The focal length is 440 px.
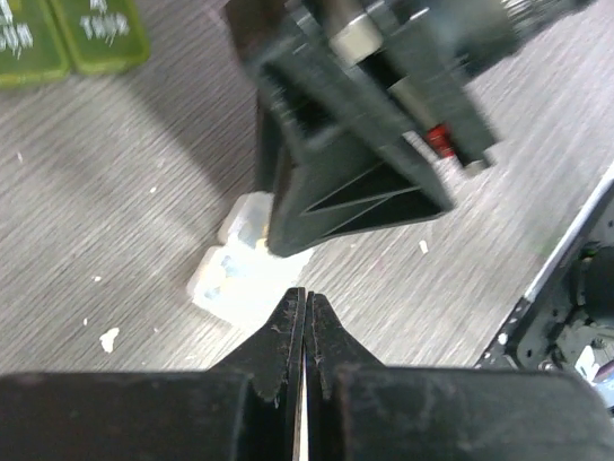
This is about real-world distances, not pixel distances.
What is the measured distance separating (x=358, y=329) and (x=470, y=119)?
0.519ft

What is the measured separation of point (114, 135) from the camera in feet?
0.620

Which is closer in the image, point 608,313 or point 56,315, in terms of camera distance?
point 56,315

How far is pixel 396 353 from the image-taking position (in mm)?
268

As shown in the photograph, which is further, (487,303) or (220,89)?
(487,303)

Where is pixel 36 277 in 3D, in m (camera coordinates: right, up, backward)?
(-0.108, -0.019, -0.176)

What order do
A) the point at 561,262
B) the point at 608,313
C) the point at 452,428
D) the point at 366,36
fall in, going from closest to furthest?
the point at 452,428
the point at 366,36
the point at 608,313
the point at 561,262

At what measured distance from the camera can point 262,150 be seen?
0.611 feet

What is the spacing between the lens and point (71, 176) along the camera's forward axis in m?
0.181

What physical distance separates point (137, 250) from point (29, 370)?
0.214ft

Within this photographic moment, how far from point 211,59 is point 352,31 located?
141mm

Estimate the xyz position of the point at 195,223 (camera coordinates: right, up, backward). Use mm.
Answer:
(-52, 3, -207)

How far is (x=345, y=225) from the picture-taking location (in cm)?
18.3

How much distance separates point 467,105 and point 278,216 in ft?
0.256

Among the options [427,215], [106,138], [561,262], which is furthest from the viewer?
[561,262]

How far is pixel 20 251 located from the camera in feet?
0.567

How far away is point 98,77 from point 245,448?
19.1cm

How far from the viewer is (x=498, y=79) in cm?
30.6

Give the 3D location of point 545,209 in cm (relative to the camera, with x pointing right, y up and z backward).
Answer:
(18.3, 1.6, -33.6)

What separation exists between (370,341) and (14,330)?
177mm

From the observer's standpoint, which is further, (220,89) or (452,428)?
(220,89)

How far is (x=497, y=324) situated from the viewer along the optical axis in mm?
313

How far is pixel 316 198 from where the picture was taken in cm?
16.1
